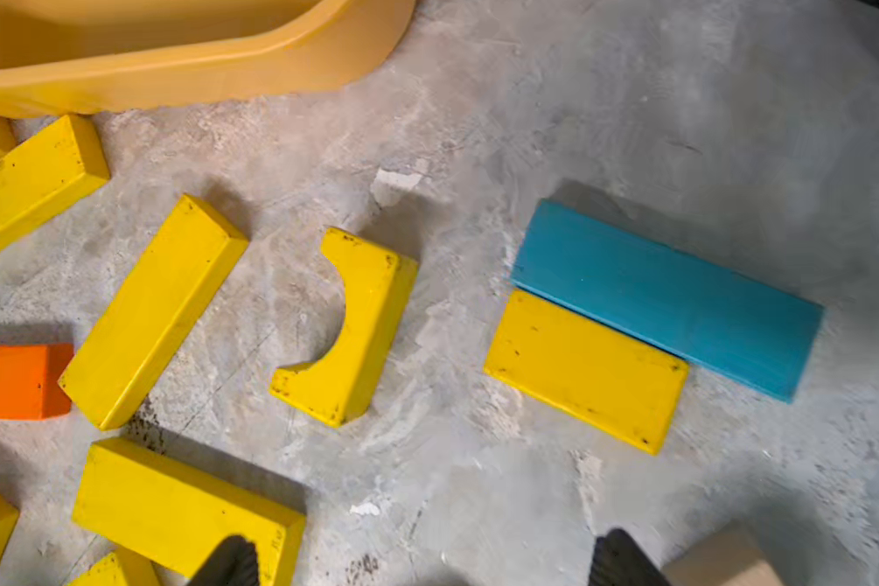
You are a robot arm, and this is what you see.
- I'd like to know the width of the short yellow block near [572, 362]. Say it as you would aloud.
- Twenty-nine millimetres.
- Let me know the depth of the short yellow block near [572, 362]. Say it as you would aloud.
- One hundred ninety-two millimetres.
